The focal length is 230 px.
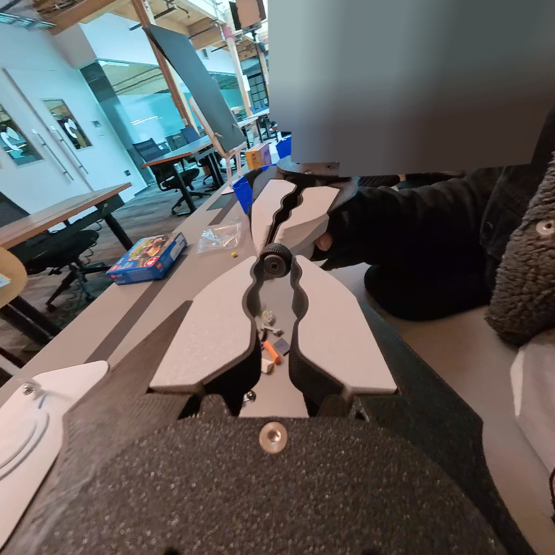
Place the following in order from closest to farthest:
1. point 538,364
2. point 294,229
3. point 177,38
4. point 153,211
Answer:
point 294,229 < point 538,364 < point 177,38 < point 153,211

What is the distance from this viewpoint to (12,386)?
0.401 m

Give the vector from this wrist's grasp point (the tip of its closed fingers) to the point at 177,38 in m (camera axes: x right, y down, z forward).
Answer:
(-0.403, -0.953, 0.795)

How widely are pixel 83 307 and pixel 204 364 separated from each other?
2.561 metres

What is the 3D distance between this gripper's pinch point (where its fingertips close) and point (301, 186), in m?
0.108

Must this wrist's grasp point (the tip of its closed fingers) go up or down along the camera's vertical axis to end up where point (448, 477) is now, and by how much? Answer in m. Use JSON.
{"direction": "down", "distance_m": 0.048}

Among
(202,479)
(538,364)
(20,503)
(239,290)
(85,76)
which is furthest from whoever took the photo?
(85,76)

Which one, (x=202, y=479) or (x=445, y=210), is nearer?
(x=202, y=479)

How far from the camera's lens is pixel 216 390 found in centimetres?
6.5

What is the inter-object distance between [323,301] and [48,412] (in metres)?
0.456

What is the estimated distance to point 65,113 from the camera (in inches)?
171.53

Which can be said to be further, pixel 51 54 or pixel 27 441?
pixel 51 54

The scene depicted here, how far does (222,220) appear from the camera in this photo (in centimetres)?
82.1

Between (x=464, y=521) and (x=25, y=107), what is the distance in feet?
20.465

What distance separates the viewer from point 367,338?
0.078 metres

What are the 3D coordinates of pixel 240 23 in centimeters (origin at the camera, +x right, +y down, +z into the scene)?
(-37.0, -251.4, 230.2)

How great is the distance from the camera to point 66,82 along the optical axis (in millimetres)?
4423

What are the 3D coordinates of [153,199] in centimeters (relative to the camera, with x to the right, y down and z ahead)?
(-260.5, -164.1, 488.6)

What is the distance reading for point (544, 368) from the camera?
7.82 inches

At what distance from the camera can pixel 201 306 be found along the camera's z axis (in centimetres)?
9.0

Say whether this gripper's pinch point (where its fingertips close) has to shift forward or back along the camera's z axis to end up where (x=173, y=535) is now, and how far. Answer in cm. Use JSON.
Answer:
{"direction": "back", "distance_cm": 10.6}

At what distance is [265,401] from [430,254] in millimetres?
292

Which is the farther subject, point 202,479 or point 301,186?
point 301,186

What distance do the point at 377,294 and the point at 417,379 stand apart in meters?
0.290

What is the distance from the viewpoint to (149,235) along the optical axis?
313.3cm

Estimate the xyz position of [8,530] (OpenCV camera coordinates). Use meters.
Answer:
(-0.265, 0.250, 0.229)

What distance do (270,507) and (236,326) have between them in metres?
0.049
